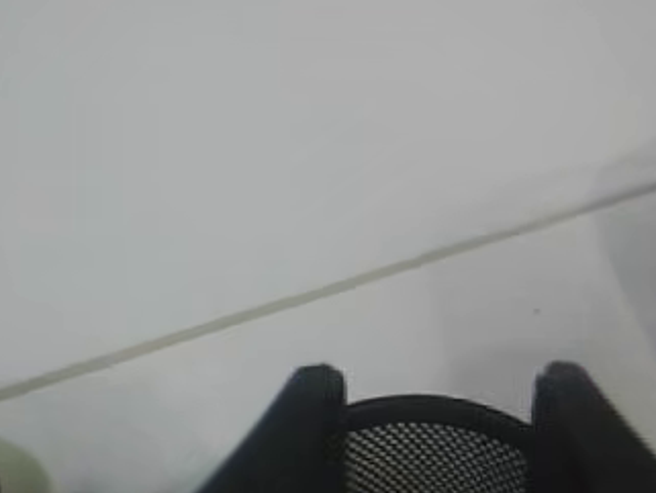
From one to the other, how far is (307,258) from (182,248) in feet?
0.15

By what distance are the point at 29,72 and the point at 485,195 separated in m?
0.20

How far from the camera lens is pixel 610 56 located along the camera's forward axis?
17.47 inches

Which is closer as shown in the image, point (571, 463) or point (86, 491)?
point (571, 463)

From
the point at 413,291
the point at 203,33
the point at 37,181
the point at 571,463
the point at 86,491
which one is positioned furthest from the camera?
the point at 203,33

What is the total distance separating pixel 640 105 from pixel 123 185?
218 mm

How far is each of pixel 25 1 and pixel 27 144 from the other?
0.331 feet

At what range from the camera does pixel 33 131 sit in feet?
1.37

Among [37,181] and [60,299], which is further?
[37,181]

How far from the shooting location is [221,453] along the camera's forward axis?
319 mm

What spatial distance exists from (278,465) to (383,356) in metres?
0.25

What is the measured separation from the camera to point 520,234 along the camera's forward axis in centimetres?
37.5

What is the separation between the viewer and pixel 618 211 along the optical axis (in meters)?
0.38

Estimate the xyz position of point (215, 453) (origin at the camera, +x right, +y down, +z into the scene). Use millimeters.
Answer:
(-34, 63, 319)

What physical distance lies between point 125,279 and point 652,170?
20.8 cm

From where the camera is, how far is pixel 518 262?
366 millimetres

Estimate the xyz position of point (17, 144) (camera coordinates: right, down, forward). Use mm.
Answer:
(-123, -41, 414)

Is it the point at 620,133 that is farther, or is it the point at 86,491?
the point at 620,133

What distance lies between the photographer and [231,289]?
361 millimetres

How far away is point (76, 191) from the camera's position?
15.58 inches

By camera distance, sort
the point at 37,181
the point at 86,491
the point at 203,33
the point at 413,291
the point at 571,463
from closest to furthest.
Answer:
the point at 571,463 → the point at 86,491 → the point at 413,291 → the point at 37,181 → the point at 203,33

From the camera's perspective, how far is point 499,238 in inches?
14.74

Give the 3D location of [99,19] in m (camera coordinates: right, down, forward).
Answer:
(-0.105, -0.105, 0.469)
